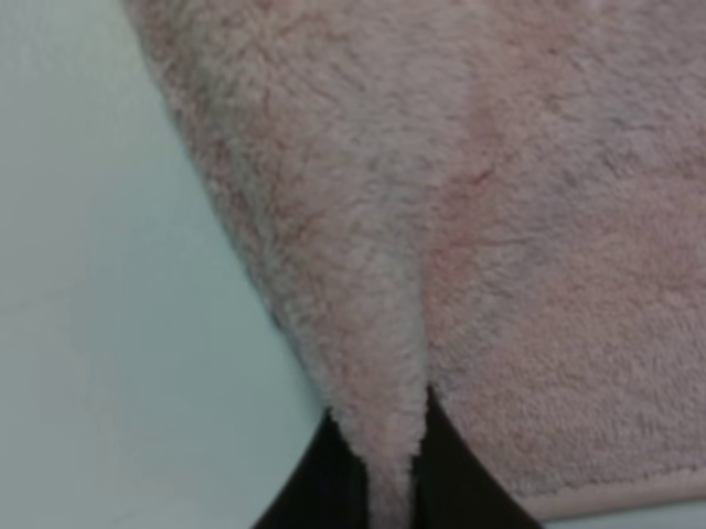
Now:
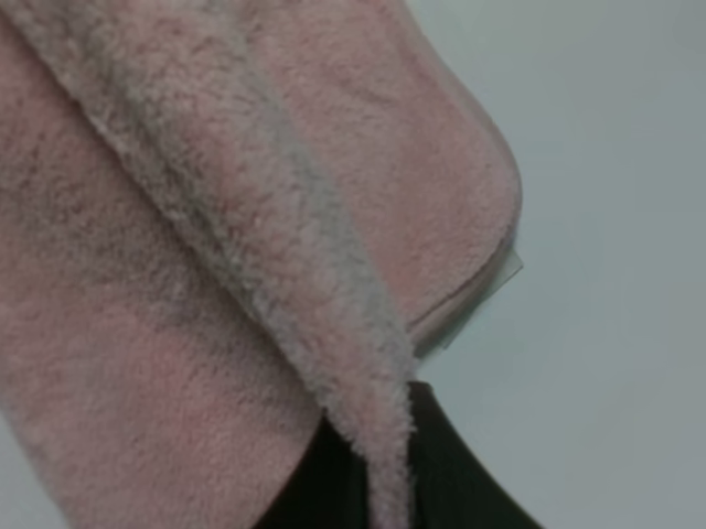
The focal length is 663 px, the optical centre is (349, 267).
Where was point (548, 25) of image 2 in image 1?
out of view
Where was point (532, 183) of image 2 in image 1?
out of view
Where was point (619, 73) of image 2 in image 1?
out of view
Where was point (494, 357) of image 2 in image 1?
out of view
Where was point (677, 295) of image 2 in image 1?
out of view
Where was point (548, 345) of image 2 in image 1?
out of view
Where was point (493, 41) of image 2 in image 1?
out of view
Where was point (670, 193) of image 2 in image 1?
out of view
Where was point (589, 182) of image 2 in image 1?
out of view
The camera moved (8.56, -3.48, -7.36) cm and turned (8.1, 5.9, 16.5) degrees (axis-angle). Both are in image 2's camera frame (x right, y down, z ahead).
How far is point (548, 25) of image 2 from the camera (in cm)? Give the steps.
Same point in image 1: out of view, so can't triangulate
Estimated depth ≈ 22.8 cm
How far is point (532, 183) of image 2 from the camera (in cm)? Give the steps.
Same point in image 1: out of view, so can't triangulate
Estimated depth ≈ 22.0 cm
